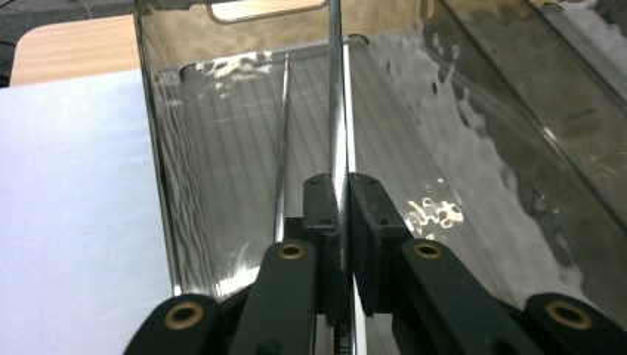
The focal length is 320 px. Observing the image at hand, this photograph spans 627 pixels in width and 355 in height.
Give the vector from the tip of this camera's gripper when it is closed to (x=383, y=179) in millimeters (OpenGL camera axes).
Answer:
(34, 6, -87)

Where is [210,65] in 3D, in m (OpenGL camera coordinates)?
(-0.076, 0.083, -0.237)

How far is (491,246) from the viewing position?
179mm

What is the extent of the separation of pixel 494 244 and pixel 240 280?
0.457 ft

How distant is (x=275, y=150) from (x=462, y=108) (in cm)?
11.1

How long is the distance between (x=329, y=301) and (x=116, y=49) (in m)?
0.286

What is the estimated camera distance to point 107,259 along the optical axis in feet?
0.554

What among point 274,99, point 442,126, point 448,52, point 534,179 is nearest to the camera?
point 534,179

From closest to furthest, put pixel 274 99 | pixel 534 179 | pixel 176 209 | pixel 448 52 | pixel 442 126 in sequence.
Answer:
pixel 176 209 < pixel 534 179 < pixel 448 52 < pixel 442 126 < pixel 274 99

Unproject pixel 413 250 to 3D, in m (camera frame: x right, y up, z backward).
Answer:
(0.022, -0.016, -0.070)

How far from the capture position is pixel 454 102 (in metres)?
0.179

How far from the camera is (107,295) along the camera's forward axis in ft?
0.527

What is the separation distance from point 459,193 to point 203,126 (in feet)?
0.550

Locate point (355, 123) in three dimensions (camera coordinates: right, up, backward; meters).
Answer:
(0.029, 0.037, -0.219)

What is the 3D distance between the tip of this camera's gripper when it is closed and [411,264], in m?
0.050

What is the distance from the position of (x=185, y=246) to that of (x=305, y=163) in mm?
111

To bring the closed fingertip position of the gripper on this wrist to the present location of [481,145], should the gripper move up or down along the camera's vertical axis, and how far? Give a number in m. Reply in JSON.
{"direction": "up", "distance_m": 0.024}

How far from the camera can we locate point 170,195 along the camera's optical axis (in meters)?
0.113

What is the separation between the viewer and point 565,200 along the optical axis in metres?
0.130

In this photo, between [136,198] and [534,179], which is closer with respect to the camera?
[534,179]

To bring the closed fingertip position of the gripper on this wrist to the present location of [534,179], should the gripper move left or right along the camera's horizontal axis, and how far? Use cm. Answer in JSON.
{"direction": "right", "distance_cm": 8.9}

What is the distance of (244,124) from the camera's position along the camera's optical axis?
0.700 ft

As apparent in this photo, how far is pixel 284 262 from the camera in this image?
67 millimetres

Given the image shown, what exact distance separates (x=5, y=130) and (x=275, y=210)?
0.181 m

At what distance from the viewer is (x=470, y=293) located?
57 mm

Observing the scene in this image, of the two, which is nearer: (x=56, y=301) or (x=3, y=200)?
(x=56, y=301)
